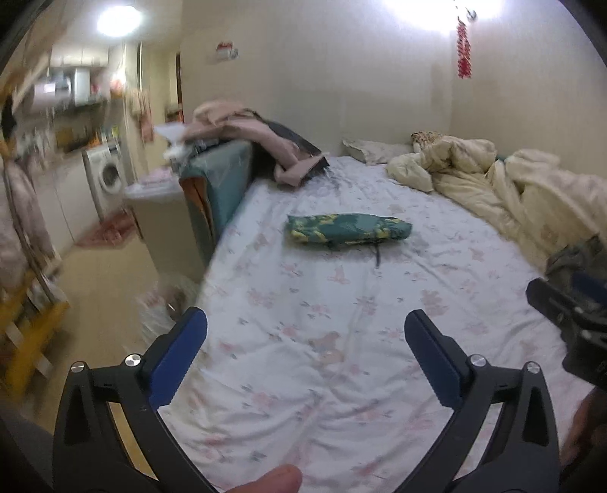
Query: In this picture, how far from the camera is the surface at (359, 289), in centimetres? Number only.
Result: 45.5
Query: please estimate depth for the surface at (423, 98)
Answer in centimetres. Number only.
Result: 137.1
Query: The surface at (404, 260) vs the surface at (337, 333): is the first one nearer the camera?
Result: Nope
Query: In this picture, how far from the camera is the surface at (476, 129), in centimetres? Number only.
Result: 118.0
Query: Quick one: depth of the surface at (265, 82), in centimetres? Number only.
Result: 131.8
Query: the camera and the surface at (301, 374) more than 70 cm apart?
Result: Nope
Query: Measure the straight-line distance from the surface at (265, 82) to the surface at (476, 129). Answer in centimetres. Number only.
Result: 152.3
